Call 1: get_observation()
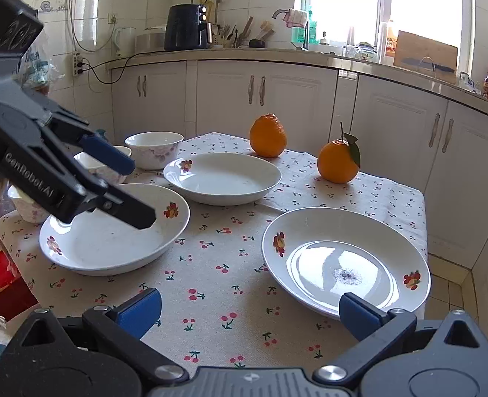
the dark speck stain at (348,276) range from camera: 26.3 centimetres
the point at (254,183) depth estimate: 45.4 centimetres
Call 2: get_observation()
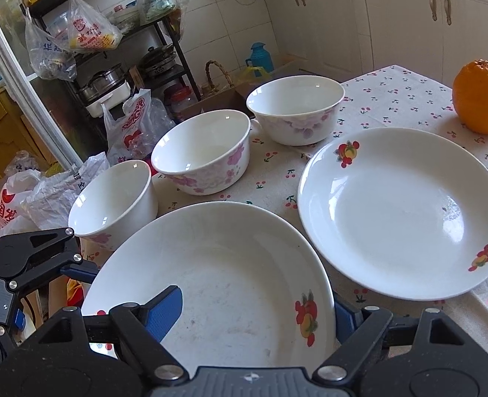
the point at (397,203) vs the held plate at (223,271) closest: The held plate at (223,271)
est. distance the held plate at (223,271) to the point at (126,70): 160.4 centimetres
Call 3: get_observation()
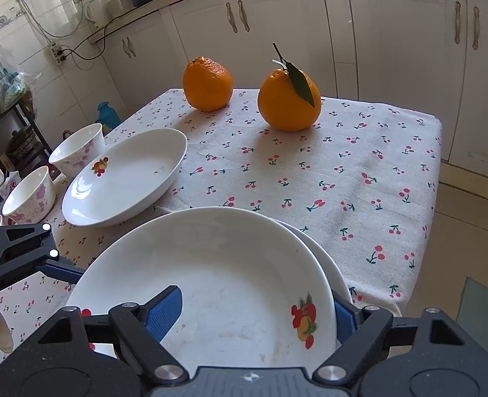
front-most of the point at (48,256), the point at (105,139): The point at (48,256)
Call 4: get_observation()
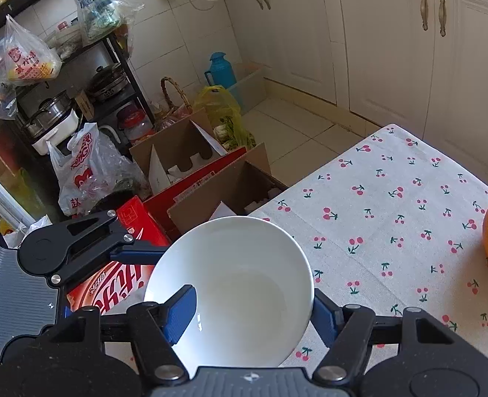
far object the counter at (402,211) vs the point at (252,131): The point at (252,131)
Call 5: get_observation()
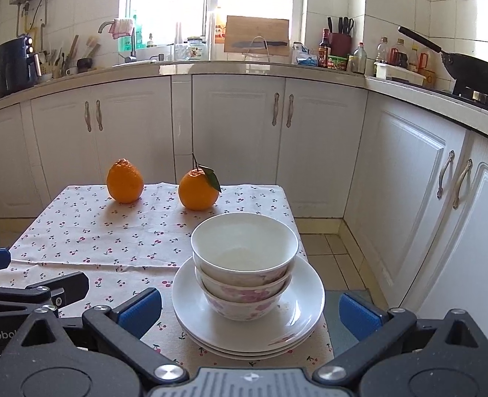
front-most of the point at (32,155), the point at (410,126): The point at (410,126)
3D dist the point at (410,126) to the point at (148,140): 104.1 centimetres
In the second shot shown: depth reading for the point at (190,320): 15.4 centimetres
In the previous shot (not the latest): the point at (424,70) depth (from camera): 68.6 centimetres
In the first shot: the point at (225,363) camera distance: 17.6 centimetres
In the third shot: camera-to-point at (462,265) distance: 64.6 centimetres
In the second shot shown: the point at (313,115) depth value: 25.7 centimetres
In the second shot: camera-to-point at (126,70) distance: 138.6 centimetres
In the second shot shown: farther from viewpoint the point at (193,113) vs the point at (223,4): The point at (223,4)
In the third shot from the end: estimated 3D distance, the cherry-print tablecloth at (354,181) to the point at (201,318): 18.5 centimetres
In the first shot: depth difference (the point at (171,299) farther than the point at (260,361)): 5.0 centimetres
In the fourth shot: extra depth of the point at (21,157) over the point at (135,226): 43.6 centimetres
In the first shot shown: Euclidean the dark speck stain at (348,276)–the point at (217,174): 29.4 centimetres
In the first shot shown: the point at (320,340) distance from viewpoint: 19.9 centimetres
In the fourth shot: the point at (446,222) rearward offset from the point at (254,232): 5.1 centimetres
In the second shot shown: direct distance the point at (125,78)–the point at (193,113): 50.0 centimetres
